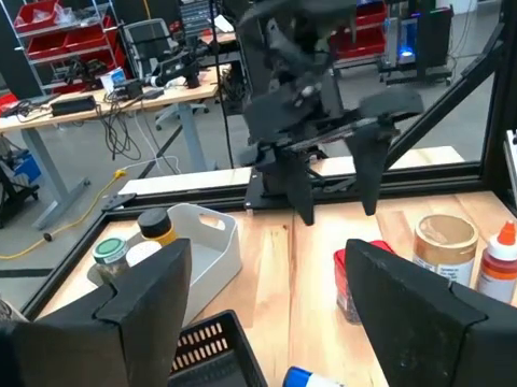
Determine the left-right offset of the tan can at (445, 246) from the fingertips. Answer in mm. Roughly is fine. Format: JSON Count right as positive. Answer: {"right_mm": 197}
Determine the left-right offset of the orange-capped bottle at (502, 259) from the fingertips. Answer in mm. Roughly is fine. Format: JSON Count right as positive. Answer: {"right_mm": 259}
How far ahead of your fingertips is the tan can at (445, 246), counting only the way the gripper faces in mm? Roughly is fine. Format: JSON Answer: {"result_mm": 214}
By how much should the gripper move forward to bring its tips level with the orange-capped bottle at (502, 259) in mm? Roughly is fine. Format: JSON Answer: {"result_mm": 214}
